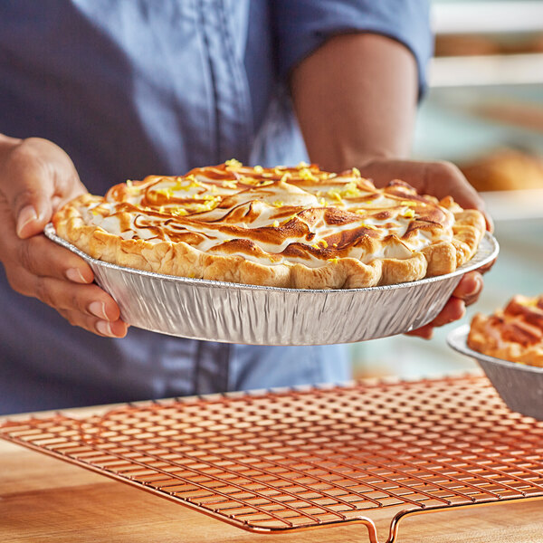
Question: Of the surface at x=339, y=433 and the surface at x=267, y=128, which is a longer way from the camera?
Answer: the surface at x=267, y=128

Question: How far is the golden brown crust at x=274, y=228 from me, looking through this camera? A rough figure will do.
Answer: 72 centimeters

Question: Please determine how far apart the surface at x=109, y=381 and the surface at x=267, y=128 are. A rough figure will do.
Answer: 23 centimeters

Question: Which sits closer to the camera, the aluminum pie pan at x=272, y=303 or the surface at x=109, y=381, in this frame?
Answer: the aluminum pie pan at x=272, y=303

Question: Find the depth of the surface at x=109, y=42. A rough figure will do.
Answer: 94 centimeters

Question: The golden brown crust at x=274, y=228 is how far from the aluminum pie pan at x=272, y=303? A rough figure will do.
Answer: 5 centimeters

